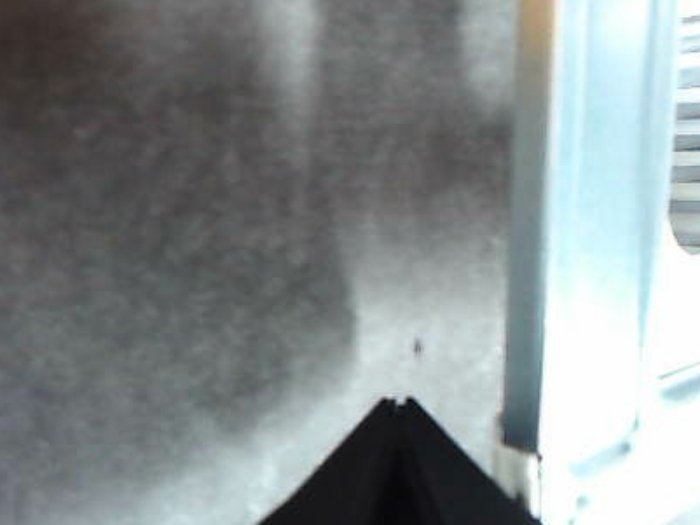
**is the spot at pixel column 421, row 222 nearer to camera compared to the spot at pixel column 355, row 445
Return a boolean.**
False

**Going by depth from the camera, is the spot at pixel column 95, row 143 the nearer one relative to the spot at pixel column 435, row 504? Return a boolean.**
False

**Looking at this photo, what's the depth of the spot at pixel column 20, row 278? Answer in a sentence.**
The camera is 4.4 inches from the spot at pixel column 20, row 278.

